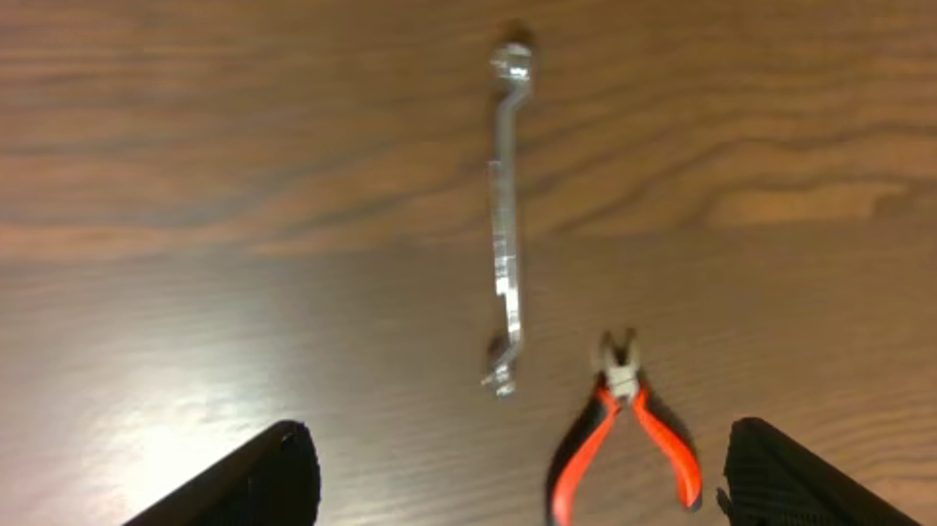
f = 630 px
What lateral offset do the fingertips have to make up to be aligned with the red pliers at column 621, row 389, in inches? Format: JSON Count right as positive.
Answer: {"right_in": 2.2}
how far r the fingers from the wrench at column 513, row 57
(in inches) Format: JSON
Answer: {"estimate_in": 8.9}
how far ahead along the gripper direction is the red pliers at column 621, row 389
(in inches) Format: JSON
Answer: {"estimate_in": 7.3}
